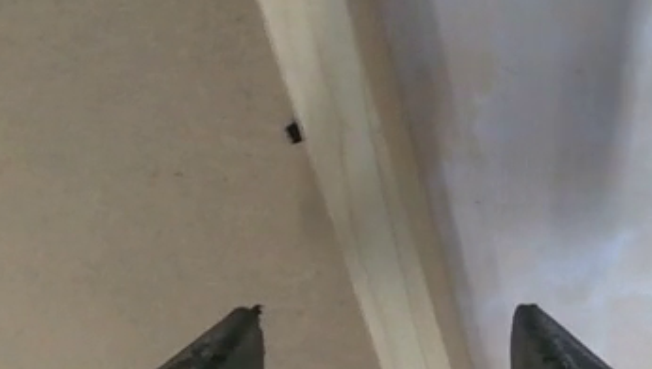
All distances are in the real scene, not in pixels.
the spot at <347, 187> → the spot at <560, 262> length - 2 inches.
measured depth of the spot at <411, 68> - 6 inches.
the spot at <268, 42> to the spot at <32, 127> straight line - 2 inches.
the spot at <347, 187> observed depth - 6 inches.
dist the spot at <358, 294> to the spot at <411, 68> - 2 inches.
